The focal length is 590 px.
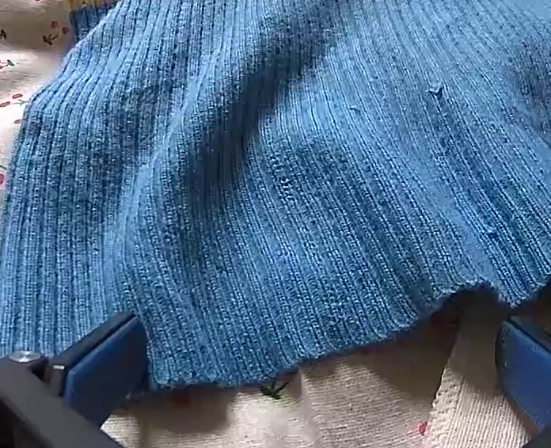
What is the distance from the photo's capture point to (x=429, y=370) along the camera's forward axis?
166 mm

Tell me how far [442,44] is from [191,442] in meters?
0.187

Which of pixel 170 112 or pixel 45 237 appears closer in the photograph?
pixel 45 237

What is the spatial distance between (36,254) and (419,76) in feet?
0.506

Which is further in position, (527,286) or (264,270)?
(264,270)

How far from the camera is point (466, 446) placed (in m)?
0.147

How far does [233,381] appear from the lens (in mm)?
164

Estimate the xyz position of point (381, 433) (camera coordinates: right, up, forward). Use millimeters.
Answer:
(29, -59, 156)

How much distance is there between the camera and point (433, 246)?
16.6 centimetres

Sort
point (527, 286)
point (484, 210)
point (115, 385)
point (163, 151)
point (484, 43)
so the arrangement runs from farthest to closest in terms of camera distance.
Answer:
point (484, 43) > point (163, 151) > point (484, 210) > point (527, 286) > point (115, 385)

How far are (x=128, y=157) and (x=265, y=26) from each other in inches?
3.35

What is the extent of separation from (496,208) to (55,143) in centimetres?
15.1

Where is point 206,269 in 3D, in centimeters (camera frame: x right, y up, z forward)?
(-2.2, -1.4, 18.4)

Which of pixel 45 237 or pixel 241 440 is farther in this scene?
pixel 45 237

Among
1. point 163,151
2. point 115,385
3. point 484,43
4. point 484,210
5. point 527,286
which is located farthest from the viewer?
point 484,43

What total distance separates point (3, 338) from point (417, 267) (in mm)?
118

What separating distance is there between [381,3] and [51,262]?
19.8 centimetres

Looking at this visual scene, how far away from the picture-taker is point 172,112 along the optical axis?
0.222m

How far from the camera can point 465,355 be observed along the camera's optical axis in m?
0.161

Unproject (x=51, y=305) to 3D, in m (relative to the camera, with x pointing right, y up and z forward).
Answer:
(-0.066, -0.024, 0.164)

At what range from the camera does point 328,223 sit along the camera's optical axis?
188 millimetres

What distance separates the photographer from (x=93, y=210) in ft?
0.637

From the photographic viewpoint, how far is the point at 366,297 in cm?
17.2
